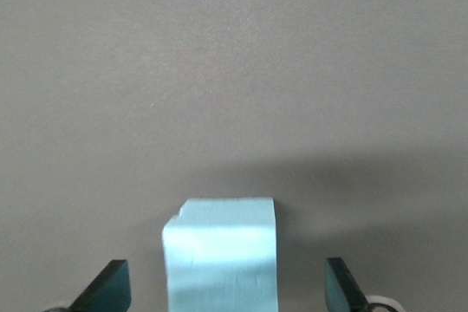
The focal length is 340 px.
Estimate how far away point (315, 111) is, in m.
0.213
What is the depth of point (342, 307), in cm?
12.3
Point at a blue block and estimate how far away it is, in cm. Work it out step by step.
Position in the image: (218, 243)
Opposite edges: (167, 273), (276, 270)
Apparent size = √((276 - 167)² + (273 - 270)²) = 109 px
Real size ≈ 5.4 cm
Distance = focal length × real size / apparent size = 340 × 5.4 / 109 = 16.8 cm
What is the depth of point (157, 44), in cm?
21.4
